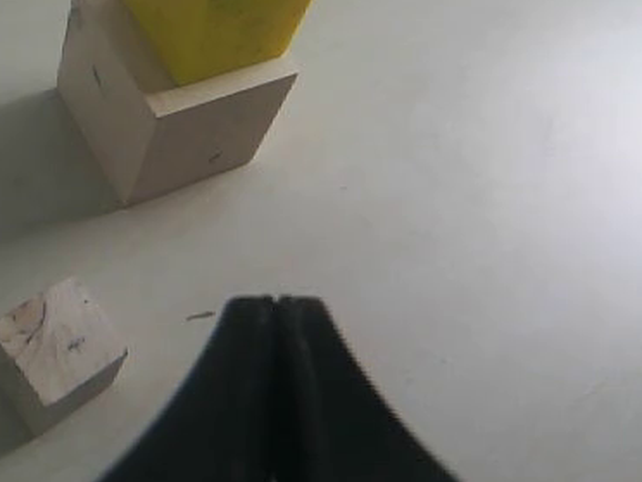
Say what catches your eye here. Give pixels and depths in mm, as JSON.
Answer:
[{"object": "small cube", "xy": [52, 349], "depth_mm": 331}]

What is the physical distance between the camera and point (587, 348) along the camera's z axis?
47.7 centimetres

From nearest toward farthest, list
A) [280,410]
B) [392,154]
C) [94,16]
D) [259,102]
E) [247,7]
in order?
[280,410], [247,7], [94,16], [259,102], [392,154]

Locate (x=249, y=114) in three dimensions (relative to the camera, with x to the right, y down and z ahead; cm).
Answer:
(-3.4, -6.0, 40.0)

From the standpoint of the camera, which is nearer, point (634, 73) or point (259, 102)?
point (259, 102)

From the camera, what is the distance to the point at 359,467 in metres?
0.079

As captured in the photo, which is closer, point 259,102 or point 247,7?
point 247,7

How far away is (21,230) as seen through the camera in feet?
1.279

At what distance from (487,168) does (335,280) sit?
0.446ft

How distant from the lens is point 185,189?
1.420 ft

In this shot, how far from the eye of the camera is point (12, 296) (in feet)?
1.228

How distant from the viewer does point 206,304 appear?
0.407 metres

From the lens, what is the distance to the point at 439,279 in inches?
18.26

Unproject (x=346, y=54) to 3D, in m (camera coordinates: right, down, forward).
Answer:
(0.016, -0.116, 0.522)

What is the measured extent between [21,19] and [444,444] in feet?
1.010

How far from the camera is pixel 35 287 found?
1.247ft

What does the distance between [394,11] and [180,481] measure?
1.692 ft

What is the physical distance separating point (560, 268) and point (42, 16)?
1.062 feet
